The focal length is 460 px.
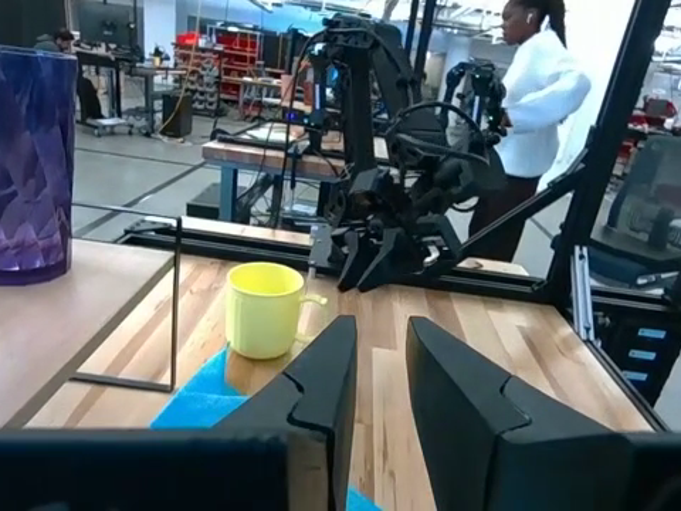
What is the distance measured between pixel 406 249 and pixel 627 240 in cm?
250.7

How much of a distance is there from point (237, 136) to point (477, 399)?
202.6 centimetres

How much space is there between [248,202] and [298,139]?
439 mm

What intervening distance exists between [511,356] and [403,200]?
0.253 metres

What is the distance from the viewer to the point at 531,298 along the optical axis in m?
0.781

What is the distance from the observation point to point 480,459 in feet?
0.208

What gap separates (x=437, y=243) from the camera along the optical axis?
56.7cm

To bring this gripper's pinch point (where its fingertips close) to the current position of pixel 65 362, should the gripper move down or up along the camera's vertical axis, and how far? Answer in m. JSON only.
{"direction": "down", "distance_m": 0.041}

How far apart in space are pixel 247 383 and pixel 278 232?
1.596 ft

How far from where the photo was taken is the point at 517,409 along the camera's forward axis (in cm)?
6.3

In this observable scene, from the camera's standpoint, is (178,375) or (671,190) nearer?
(178,375)

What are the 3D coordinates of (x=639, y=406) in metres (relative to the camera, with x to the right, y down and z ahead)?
(0.358, 0.181, 0.538)

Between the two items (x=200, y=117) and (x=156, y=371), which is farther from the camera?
(x=200, y=117)

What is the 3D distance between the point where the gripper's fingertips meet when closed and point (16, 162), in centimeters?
30.2

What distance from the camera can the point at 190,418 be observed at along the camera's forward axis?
13.82 inches

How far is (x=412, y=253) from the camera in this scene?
58.3 centimetres

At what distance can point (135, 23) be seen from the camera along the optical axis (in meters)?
5.202

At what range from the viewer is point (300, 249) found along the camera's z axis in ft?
2.717

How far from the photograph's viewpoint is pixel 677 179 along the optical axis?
258.2 cm

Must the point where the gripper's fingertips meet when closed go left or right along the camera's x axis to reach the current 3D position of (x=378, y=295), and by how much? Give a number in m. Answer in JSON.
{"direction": "right", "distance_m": 0.048}

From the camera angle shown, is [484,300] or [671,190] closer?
[484,300]

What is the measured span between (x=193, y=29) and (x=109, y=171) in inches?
83.44

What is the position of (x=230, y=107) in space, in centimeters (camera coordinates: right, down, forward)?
(-131.8, -178.1, 554.0)

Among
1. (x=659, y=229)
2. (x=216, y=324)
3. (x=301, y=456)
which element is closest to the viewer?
(x=301, y=456)

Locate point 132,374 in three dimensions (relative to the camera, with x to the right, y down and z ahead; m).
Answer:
(-0.216, 0.123, 0.478)

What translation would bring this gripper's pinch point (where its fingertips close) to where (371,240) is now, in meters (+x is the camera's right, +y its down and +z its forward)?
(0.030, -0.040, 0.516)

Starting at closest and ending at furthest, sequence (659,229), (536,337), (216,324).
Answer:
(216,324) → (536,337) → (659,229)
